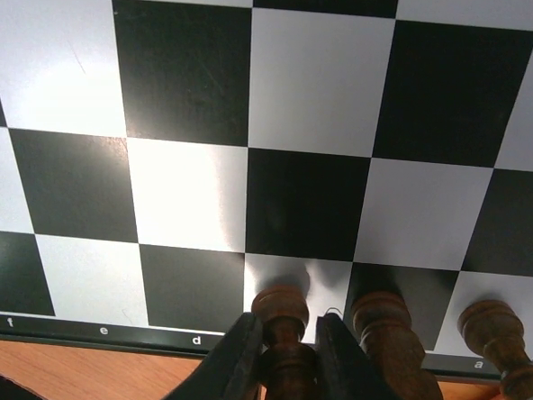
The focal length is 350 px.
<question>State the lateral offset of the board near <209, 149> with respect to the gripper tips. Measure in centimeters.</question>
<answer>2.2 left</answer>
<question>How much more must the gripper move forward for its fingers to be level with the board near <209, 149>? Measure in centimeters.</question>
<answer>1.7</answer>
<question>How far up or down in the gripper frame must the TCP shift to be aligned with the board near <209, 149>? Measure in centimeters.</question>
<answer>4.6 up</answer>
